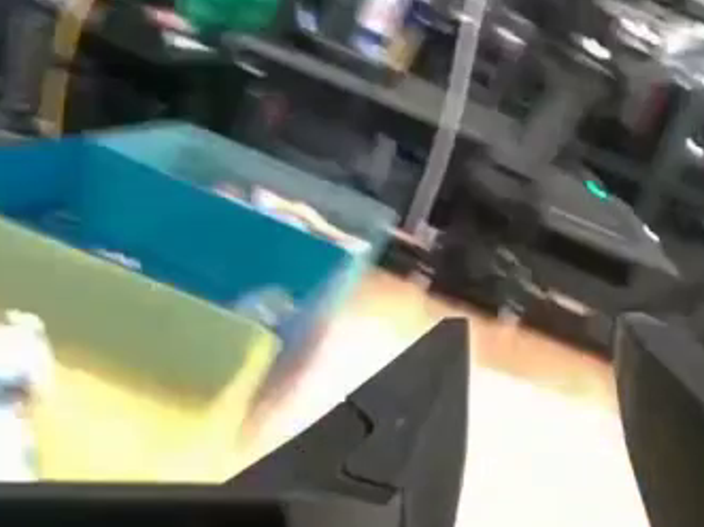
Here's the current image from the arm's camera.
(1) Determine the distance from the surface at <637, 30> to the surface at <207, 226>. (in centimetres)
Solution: Approx. 39.0 centimetres.
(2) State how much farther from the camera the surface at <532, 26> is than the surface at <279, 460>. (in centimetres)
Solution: Approx. 42.9 centimetres.
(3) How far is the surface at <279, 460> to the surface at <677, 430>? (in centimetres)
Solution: Approx. 4.5 centimetres.
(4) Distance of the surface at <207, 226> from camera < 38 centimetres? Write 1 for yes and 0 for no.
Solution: 0
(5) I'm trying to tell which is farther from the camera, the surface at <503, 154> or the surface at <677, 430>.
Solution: The surface at <503, 154>.
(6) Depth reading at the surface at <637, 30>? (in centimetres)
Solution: Approx. 51.8 centimetres.
